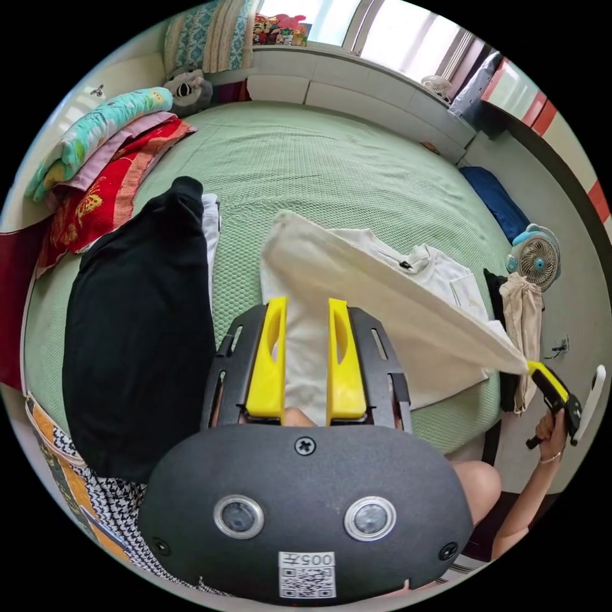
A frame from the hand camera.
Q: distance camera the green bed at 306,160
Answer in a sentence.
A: It's 375 mm away.
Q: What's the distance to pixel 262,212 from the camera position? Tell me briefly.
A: Looks like 285 mm.
